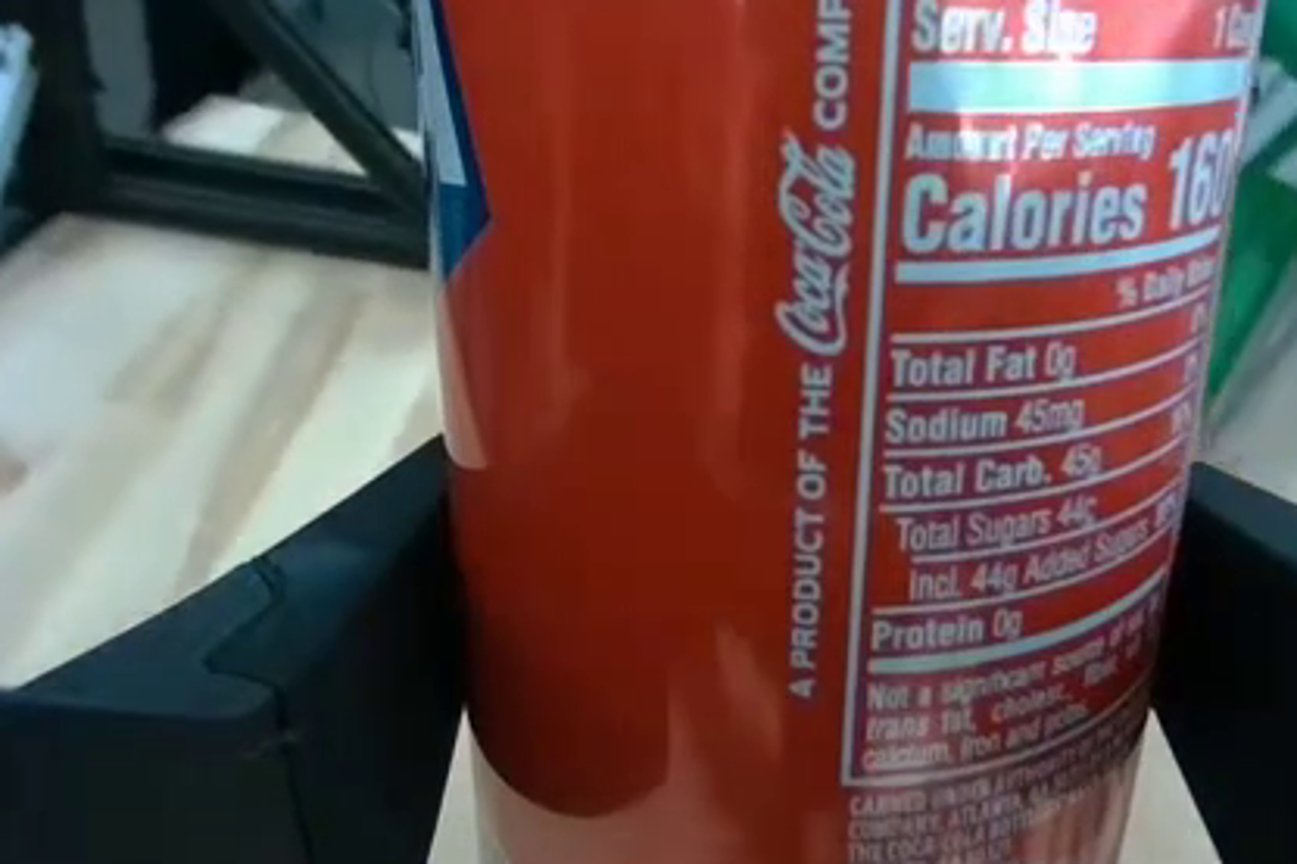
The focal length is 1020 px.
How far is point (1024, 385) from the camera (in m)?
0.064
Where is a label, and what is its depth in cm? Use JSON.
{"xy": [1064, 7], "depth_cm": 5.8}
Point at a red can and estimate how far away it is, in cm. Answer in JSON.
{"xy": [843, 1], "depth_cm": 5.6}
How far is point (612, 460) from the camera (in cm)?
6.7
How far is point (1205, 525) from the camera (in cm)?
8.5
